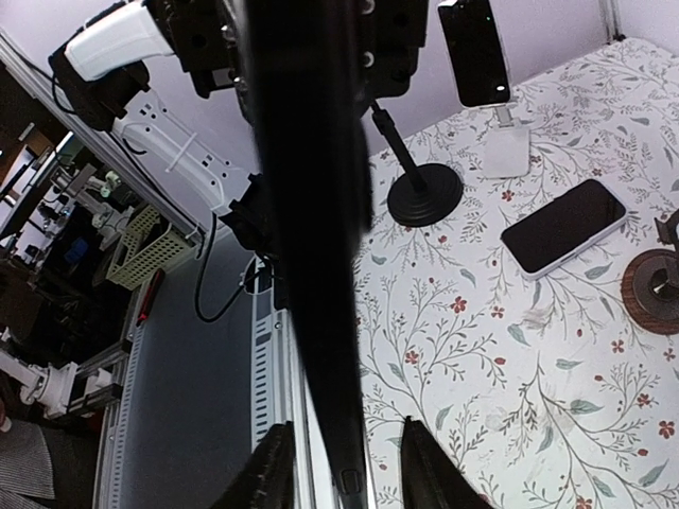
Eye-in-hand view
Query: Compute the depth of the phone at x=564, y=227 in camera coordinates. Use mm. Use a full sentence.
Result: Seen from the camera, the phone at x=564, y=227 lies at a depth of 347 mm.
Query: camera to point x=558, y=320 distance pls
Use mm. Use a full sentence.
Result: The camera is separated from point x=558, y=320 by 309 mm.
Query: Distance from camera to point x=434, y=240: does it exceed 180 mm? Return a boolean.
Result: True
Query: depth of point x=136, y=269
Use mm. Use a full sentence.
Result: The depth at point x=136, y=269 is 823 mm.
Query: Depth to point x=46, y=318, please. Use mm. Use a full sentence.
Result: From the viewpoint of this photo, point x=46, y=318 is 2449 mm away.
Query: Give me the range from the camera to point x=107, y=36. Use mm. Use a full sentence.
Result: The estimated depth of point x=107, y=36 from the camera is 239 mm.
